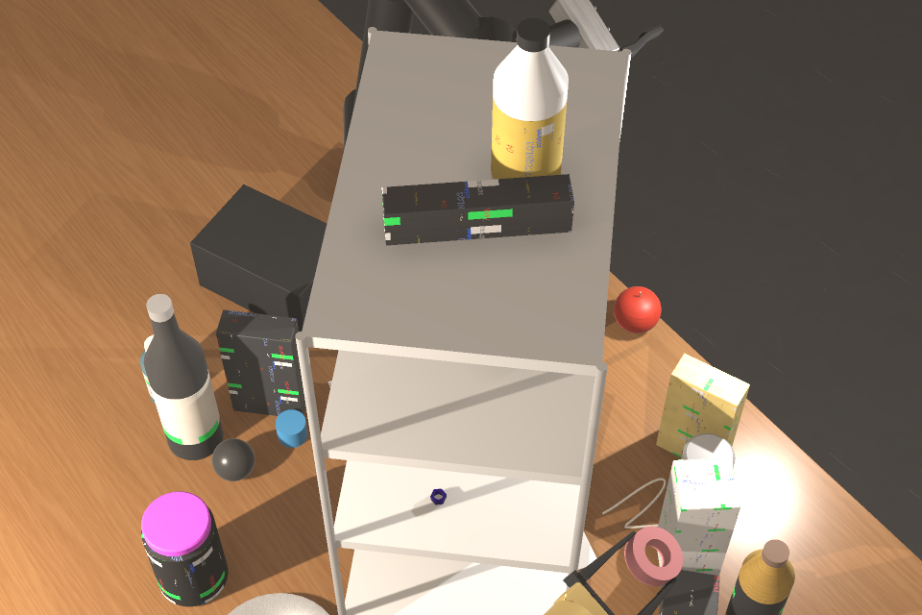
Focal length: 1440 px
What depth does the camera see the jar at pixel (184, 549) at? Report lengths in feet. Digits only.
5.6
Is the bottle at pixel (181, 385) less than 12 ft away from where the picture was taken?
yes
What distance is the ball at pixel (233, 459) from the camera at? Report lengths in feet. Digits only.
6.2
